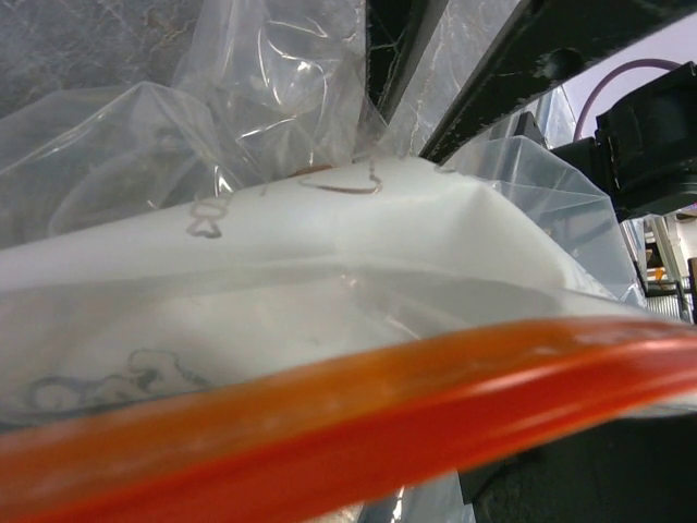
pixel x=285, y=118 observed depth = 18.6 centimeters
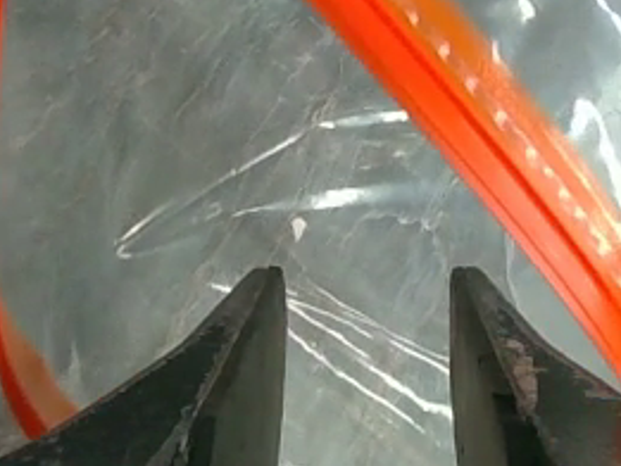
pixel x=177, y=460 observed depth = 8.2 centimeters
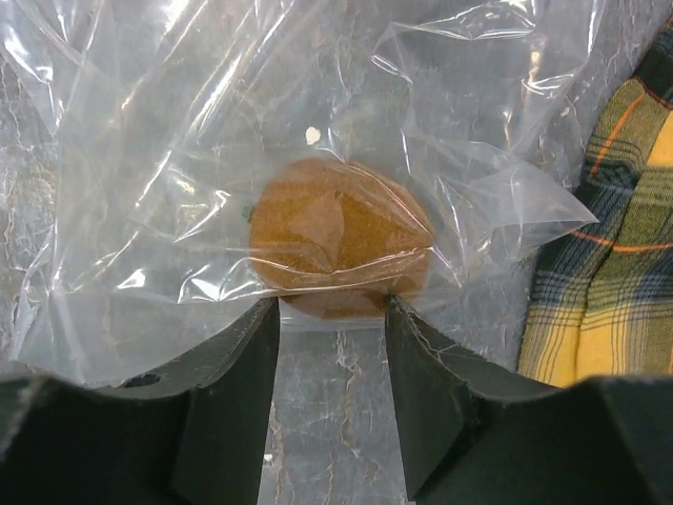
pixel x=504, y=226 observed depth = 18.8 centimeters
